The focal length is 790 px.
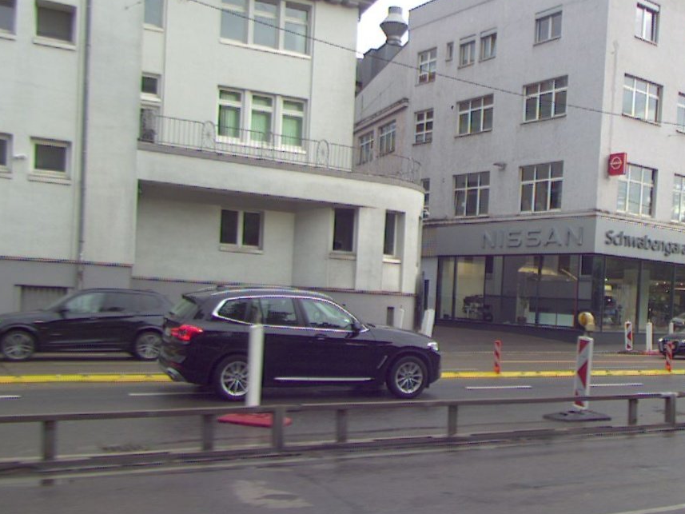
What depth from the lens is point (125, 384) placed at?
12342 mm

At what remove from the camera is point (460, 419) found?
1106cm

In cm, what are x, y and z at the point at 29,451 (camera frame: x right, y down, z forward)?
(-311, 188, 810)

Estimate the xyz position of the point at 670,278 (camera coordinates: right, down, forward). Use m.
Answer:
(16.24, 0.99, 37.72)

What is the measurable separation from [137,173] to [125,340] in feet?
47.6

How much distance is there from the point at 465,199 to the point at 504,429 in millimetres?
36277

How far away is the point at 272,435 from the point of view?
27.9 ft

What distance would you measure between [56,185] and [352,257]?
9946 millimetres

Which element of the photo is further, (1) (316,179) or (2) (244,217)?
(2) (244,217)

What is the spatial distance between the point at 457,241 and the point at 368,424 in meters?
32.1

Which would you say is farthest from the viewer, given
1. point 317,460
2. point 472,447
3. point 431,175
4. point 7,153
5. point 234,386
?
point 431,175

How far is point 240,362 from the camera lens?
11.9m

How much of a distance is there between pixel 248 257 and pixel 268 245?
0.88 m

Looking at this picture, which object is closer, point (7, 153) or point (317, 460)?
point (317, 460)

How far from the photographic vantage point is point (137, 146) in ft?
82.4

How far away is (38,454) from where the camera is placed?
761 cm

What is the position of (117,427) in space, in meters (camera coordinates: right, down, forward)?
(-2.65, 1.96, 9.55)

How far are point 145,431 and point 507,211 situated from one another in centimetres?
3188

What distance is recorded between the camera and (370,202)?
2869cm

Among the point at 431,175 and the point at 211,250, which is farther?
the point at 431,175

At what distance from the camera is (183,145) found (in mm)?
31598

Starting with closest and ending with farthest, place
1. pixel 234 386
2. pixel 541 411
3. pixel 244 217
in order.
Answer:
pixel 541 411, pixel 234 386, pixel 244 217

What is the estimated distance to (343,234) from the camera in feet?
94.8
